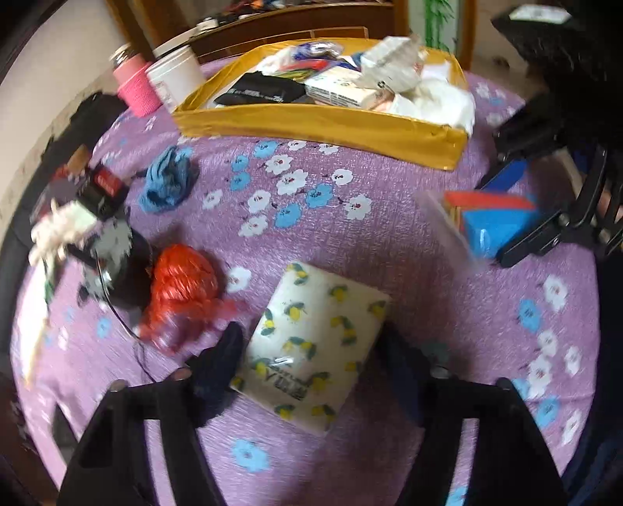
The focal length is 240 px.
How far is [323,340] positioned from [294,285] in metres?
0.03

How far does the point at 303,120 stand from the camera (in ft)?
0.57

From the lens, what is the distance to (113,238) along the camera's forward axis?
12.3 centimetres

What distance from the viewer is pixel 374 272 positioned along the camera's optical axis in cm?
13.7

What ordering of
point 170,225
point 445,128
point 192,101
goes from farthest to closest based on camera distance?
point 192,101, point 170,225, point 445,128

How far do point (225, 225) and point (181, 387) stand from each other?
130mm

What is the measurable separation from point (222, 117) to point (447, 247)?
0.23 m

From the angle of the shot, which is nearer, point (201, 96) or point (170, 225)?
point (170, 225)

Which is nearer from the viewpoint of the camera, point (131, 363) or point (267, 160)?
point (131, 363)

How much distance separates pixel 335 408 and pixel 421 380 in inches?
1.61

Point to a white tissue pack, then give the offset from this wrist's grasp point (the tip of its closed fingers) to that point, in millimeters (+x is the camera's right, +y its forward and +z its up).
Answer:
[312,343], offset (1, -30, 0)

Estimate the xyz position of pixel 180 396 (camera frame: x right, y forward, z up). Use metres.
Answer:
(-0.042, 0.061, -0.044)

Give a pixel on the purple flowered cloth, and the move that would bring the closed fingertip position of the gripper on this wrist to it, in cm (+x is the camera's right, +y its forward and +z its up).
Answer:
(351, 241), offset (2.6, 1.8, 4.7)

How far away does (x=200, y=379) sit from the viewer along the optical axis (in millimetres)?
71

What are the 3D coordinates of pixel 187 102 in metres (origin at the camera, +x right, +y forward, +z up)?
(-0.162, 0.232, 0.210)

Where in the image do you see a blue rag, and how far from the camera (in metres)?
(168, 183), 0.175 metres

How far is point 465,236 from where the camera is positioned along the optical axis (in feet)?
0.36

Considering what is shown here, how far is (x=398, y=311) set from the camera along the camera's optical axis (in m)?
0.12

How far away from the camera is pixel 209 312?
0.14 metres

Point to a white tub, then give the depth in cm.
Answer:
(175, 78), 24.8 cm

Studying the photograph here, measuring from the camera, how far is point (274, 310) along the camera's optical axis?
109 millimetres
